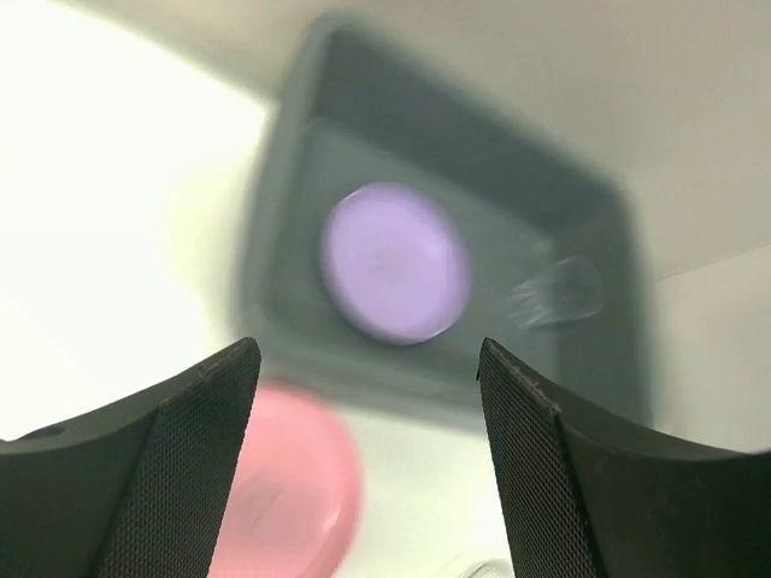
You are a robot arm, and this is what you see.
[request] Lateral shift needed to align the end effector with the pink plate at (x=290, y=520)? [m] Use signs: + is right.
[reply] -0.082
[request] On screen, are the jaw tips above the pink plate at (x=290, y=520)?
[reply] yes
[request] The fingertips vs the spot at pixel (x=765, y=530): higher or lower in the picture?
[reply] higher
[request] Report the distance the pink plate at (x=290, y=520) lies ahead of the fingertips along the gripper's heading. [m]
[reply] 0.032
